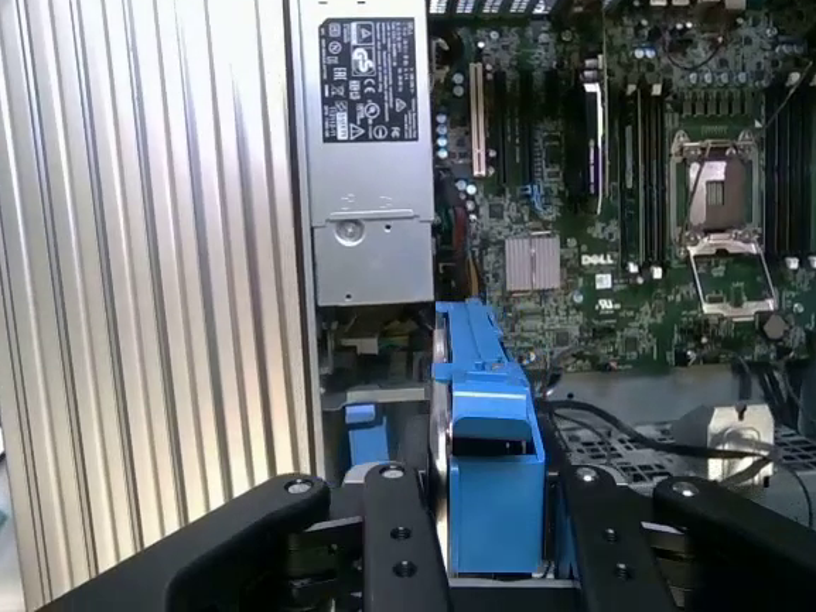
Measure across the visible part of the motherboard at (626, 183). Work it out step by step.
Physical size: about 28.9 cm
Edge pixels: (621, 11), (633, 367)
Size in pixels = sqrt((633 - 621)^2 + (367 - 11)^2) = 356 px
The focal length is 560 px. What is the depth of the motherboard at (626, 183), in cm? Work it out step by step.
Depth = focal length * physical size / size in pixels = 560 * 28.9 / 356 = 45.5 cm
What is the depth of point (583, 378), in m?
0.477
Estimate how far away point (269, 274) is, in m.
0.464
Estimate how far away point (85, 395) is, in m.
0.461
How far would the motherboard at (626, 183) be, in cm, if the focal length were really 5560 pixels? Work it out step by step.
Depth = focal length * physical size / size in pixels = 5560 * 28.9 / 356 = 451.4 cm
